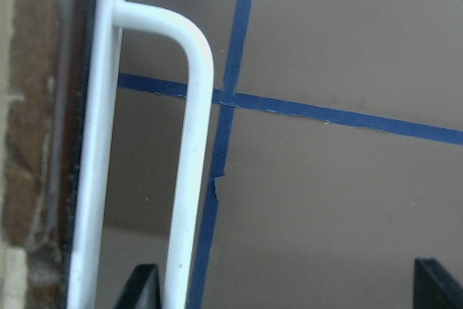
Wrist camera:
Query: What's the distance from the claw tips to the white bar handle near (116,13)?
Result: 11.2 centimeters.
